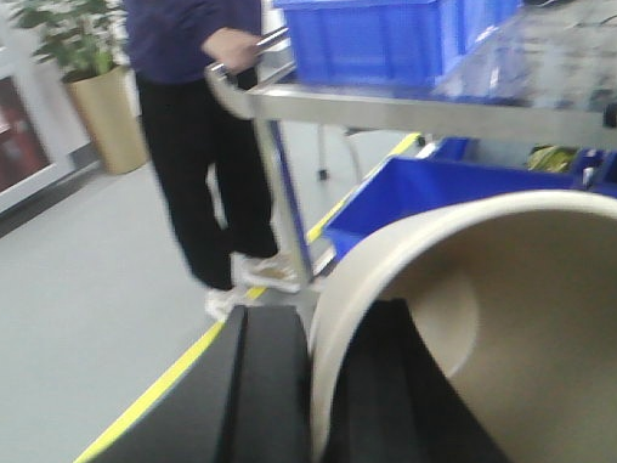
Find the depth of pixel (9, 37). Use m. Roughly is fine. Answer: About 2.73 m.
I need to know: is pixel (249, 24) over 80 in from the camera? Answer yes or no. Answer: No.
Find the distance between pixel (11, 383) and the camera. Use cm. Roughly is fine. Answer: About 199 cm.
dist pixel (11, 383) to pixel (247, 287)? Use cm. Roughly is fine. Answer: About 81 cm.
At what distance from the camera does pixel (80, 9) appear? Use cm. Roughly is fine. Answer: About 281 cm.
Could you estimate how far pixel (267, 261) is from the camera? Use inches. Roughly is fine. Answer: About 81 in.
